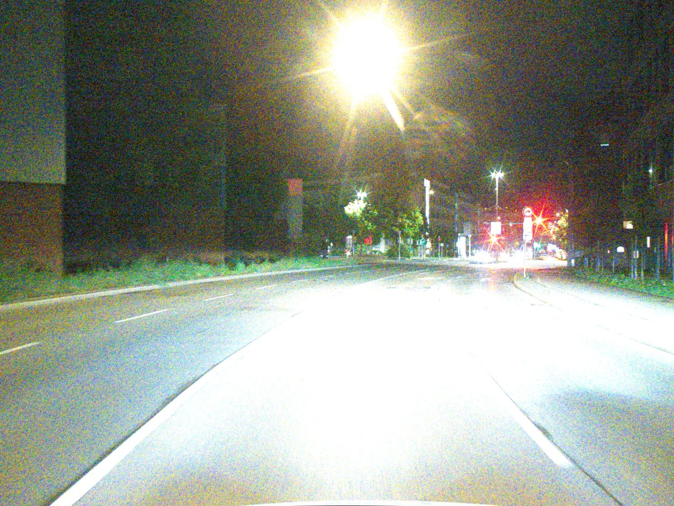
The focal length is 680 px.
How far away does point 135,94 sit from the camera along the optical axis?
34175 millimetres

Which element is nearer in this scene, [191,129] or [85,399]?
[85,399]

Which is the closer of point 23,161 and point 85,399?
point 85,399

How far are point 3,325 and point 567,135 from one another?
61724mm

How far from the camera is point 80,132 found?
116 ft

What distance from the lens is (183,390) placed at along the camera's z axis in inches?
291

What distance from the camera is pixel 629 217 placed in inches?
1191

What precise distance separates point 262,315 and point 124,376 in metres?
7.65

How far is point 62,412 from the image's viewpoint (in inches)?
248

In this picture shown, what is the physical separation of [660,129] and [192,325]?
3078cm

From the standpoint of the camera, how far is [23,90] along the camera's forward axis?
26640mm

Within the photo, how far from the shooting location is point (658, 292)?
2275 centimetres

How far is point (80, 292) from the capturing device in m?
19.9

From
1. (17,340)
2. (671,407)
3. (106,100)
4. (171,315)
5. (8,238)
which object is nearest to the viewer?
(671,407)

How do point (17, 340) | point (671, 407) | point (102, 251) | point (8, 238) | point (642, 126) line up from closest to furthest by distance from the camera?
1. point (671, 407)
2. point (17, 340)
3. point (8, 238)
4. point (642, 126)
5. point (102, 251)

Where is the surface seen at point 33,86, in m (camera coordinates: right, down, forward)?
(-11.96, -6.27, 26.90)

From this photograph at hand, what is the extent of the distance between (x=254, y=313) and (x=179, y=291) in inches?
314

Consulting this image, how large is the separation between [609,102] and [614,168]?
24.0 ft

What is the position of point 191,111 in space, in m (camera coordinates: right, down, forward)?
(-7.39, -6.82, 34.63)

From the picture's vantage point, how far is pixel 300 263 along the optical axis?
47155 millimetres

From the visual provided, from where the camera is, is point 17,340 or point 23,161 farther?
point 23,161

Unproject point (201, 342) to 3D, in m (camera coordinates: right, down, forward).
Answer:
(-2.21, 1.39, 11.19)

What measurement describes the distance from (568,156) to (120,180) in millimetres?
44619
